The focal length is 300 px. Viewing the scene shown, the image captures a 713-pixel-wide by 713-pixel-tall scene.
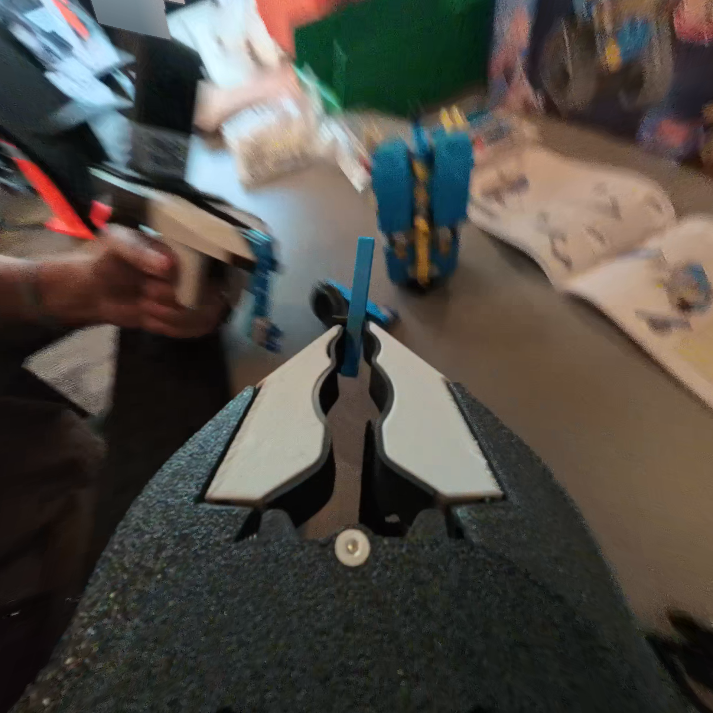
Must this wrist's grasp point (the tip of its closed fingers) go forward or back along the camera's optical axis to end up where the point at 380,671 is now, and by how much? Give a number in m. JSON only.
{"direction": "back", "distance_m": 0.113}

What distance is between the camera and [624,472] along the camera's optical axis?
18.3cm

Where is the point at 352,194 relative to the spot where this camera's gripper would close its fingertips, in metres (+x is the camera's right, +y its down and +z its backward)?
(-0.005, -0.195, -0.235)

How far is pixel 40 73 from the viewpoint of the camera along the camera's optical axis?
3.154ft

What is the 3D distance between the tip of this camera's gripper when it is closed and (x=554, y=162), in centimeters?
35.1

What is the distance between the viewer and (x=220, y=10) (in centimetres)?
85.1

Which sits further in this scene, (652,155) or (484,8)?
(484,8)

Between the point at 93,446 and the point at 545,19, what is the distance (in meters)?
0.709

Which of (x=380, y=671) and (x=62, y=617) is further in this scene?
(x=62, y=617)

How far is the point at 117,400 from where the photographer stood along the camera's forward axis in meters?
0.254

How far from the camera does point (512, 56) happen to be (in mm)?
385

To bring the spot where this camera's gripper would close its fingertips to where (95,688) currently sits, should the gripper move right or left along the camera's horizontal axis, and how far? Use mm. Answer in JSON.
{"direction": "left", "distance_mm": 32}

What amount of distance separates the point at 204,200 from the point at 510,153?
364 mm

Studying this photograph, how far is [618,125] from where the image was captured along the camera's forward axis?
1.099ft

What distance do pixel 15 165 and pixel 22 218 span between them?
575mm

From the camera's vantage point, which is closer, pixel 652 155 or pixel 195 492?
pixel 195 492

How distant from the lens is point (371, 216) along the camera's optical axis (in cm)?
35.8

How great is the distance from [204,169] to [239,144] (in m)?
0.088

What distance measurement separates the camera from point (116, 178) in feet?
0.599

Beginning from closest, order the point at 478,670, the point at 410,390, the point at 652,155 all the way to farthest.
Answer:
the point at 478,670
the point at 410,390
the point at 652,155

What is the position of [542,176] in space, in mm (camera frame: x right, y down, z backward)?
(203, -196, -326)

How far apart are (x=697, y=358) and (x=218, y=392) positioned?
1.156ft

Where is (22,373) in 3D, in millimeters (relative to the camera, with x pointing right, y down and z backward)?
(-438, 23, -393)

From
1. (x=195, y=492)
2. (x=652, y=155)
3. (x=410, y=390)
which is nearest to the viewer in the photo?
(x=195, y=492)

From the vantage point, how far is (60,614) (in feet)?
0.750

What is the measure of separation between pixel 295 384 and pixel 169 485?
4.1cm

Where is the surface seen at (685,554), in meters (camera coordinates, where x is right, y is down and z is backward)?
(0.175, 0.105, -0.159)
